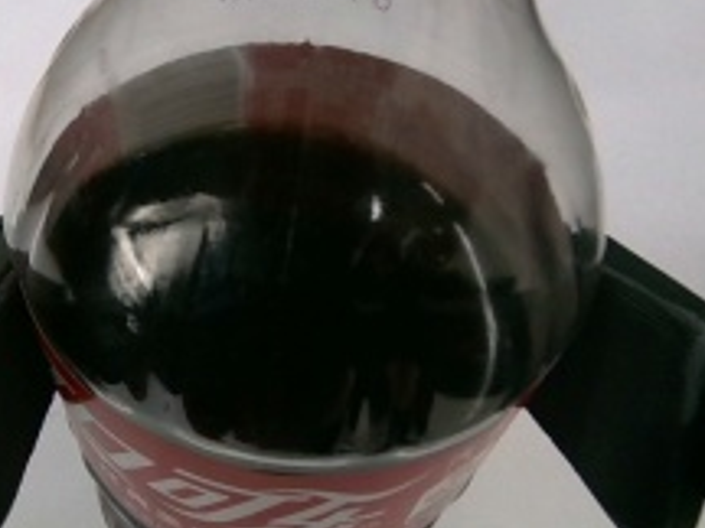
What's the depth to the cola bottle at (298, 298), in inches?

Approximately 2.6 in.

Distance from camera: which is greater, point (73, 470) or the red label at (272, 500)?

Farther: point (73, 470)

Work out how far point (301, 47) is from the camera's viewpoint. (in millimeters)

65 mm from the camera.

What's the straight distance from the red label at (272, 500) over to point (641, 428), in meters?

It comes to 0.043 m.

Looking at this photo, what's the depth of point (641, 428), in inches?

About 3.4 in from the camera.

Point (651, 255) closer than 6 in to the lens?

nope

